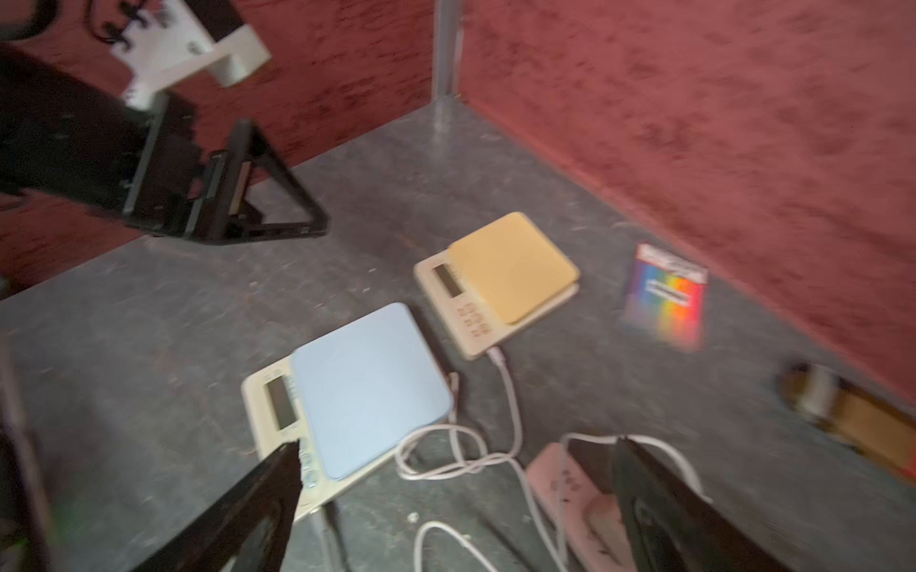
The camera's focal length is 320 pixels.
range to the pink power strip near <549, 471> from gripper tips: 9.6 inches
